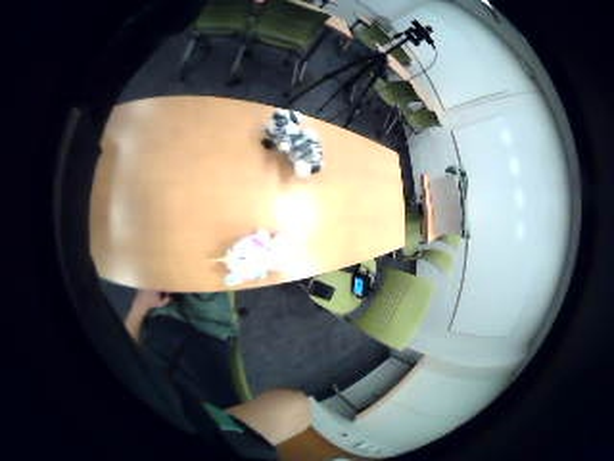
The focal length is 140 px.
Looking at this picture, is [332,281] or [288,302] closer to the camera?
[332,281]

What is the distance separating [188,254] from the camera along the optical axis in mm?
223

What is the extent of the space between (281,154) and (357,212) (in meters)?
0.285

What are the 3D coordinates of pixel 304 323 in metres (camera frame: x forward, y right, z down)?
(1.200, -0.073, 0.971)

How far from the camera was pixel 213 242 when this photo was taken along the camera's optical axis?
0.251 m

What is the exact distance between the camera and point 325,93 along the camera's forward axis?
131.3cm

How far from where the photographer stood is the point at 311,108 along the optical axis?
1.220 meters

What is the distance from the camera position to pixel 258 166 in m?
0.299

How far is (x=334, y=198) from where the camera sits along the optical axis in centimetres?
40.3

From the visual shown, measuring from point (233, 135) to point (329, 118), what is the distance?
1.433 meters

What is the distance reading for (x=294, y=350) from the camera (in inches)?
44.59

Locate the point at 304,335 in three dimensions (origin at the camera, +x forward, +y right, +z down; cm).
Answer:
(119.3, -7.5, 111.8)

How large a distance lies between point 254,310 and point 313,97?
6.964ft

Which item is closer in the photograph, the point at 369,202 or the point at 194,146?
the point at 194,146

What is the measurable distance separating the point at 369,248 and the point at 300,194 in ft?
1.008

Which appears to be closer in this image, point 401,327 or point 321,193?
point 321,193

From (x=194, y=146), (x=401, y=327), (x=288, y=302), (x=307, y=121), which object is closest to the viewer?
(x=194, y=146)

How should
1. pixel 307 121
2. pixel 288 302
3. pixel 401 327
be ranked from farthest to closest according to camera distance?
pixel 288 302
pixel 401 327
pixel 307 121

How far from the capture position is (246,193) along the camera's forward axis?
0.944 ft

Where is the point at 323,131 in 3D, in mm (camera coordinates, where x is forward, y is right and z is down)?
(390, 35, -271)

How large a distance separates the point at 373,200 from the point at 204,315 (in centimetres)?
70.7

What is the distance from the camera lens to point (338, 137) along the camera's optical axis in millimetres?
418

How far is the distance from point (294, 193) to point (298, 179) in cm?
3.6
